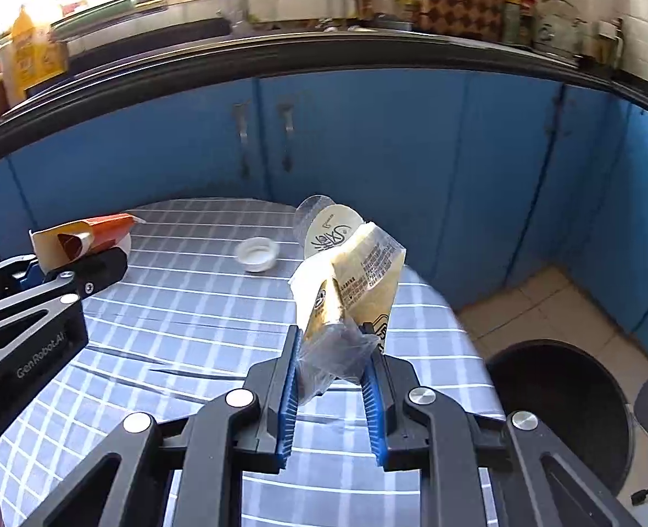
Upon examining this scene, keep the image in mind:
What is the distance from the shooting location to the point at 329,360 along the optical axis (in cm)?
9.5

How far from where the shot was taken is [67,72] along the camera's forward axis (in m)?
0.57

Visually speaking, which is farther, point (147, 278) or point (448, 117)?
point (448, 117)

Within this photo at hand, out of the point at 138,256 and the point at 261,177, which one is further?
the point at 261,177

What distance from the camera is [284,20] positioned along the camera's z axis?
2.281 ft

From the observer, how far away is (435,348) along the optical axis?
246 mm

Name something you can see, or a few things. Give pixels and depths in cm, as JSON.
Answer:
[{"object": "white cap", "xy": [256, 254], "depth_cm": 32.7}, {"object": "black round bin", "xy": [561, 403], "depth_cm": 33.2}]

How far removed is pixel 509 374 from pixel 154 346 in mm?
373

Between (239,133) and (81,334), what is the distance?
389 millimetres

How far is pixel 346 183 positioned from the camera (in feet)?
1.80

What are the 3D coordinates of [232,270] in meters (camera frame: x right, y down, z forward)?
(-0.088, 0.007, 0.319)

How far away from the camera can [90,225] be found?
0.12 metres

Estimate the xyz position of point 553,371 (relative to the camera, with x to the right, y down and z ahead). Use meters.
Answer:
(0.276, 0.134, 0.325)

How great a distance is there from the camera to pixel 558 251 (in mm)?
1110

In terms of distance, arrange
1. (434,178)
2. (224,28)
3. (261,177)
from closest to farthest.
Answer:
(261,177)
(434,178)
(224,28)

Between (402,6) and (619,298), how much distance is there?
1225 millimetres

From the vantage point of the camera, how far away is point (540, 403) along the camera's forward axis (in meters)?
0.36

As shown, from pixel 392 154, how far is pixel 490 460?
0.54 meters
